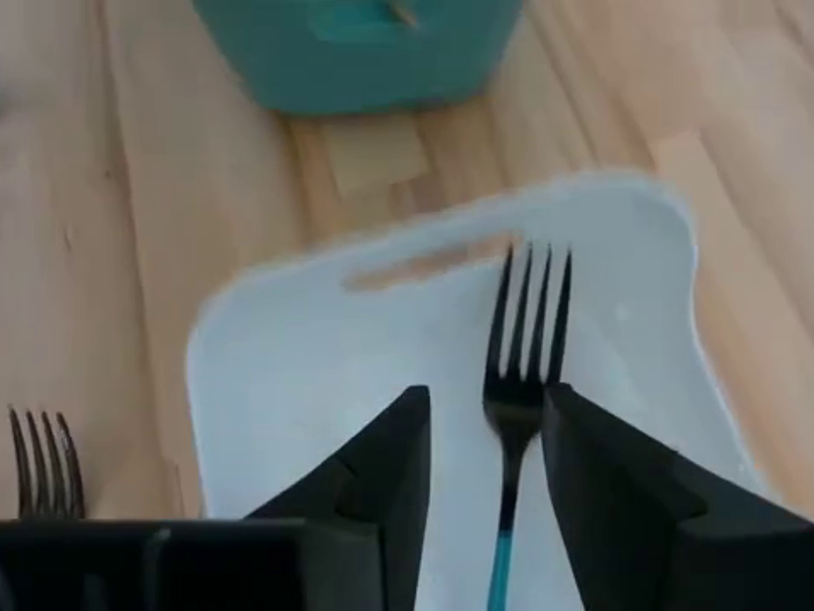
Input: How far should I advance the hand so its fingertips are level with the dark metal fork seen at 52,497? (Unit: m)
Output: Something like 0.076m.
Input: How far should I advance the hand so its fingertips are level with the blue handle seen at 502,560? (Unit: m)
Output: Something like 0.052m.
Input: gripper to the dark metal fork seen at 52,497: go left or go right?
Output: My answer: left.
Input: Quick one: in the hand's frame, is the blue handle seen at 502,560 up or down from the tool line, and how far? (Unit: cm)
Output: It's 9.2cm down.
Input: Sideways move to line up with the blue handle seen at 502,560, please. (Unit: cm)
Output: Close to 1.1cm right.
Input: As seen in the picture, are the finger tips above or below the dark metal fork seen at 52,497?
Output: The finger tips appear above the dark metal fork seen at 52,497 in the picture.
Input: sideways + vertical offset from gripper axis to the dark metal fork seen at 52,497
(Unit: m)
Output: It's 0.159m left and 0.086m down.
